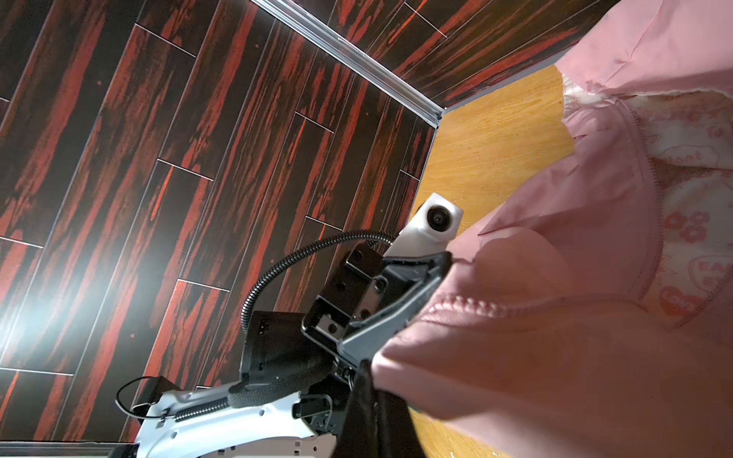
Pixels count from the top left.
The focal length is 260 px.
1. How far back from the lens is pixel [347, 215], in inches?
About 29.3 in.
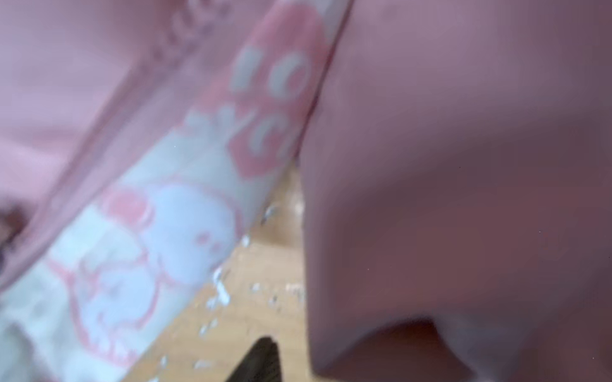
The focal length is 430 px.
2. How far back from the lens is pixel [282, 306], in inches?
About 5.3 in.
